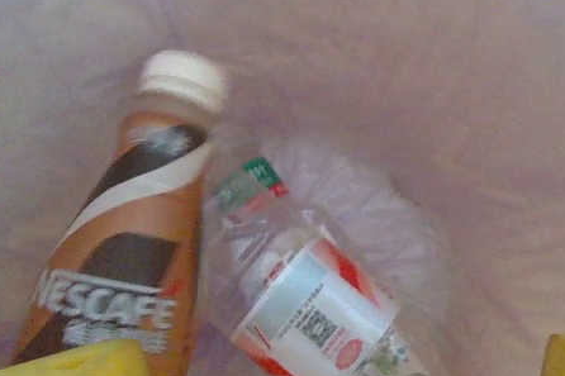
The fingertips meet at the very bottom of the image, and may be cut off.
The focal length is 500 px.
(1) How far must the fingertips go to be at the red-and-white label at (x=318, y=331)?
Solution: 4.5 inches
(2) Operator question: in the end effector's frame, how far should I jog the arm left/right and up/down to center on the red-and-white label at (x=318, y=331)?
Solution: left by 0.4 inches, down by 2.9 inches
